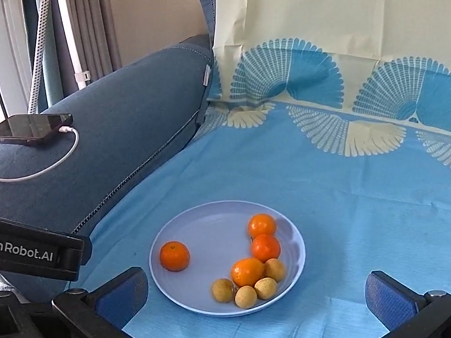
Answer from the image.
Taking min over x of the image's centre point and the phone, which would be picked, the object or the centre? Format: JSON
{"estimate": "the object"}
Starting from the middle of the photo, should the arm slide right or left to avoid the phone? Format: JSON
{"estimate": "right"}
